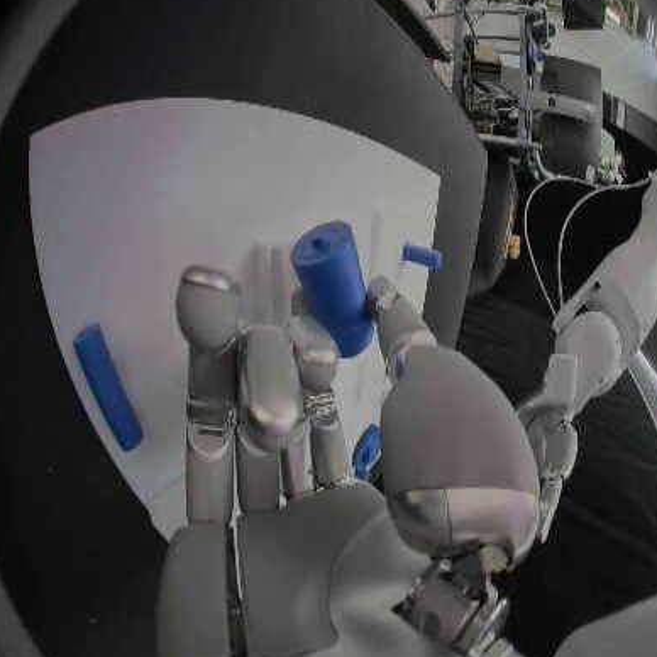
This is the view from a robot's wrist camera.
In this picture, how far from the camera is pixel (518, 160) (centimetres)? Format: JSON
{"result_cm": 101.5}
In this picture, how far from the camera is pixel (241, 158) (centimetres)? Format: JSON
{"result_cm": 10.6}
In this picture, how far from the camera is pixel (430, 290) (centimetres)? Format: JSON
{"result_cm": 36.5}
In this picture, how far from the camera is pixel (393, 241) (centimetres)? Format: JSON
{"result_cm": 22.6}
